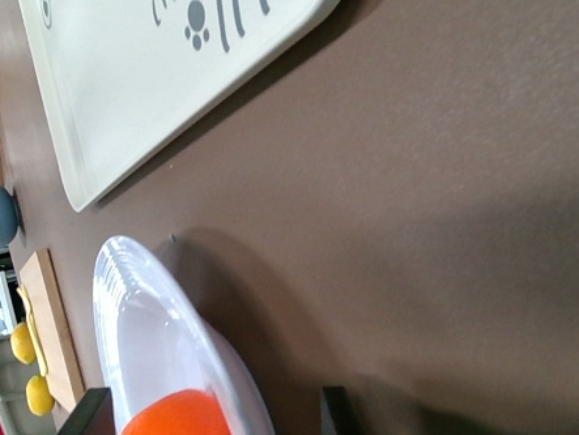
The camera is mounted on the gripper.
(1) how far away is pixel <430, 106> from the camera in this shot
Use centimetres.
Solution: 12.6 cm
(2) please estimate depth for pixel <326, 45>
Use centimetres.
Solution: 15.0 cm
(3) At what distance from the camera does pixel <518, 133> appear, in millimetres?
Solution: 110 mm
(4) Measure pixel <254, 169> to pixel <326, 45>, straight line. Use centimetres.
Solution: 6.1 cm
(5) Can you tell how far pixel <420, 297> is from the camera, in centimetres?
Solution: 14.1 cm
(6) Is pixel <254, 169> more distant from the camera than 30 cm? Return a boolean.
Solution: False
